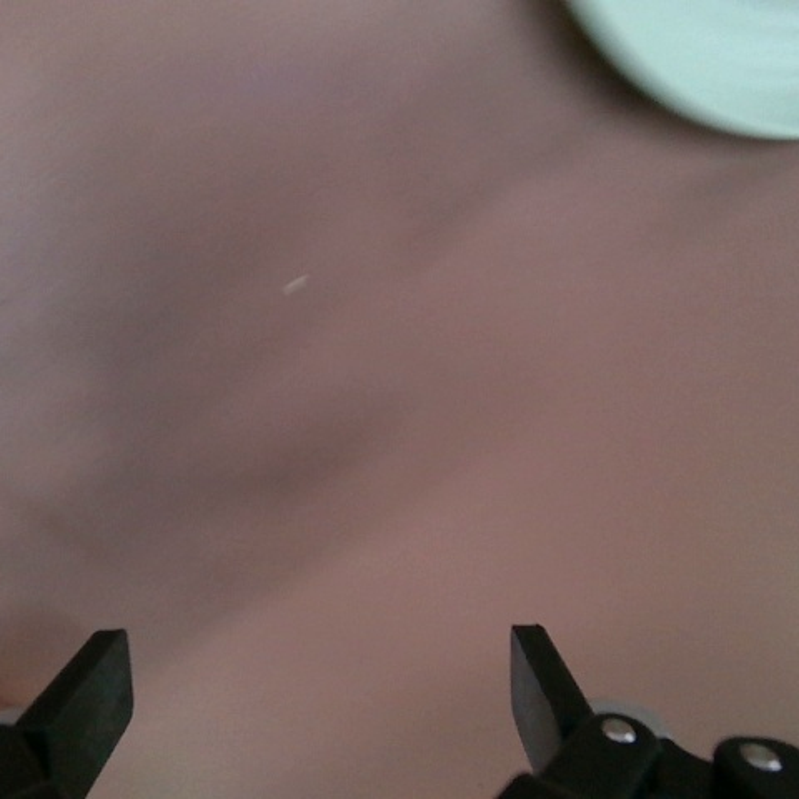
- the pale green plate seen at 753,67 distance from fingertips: 23.1 cm
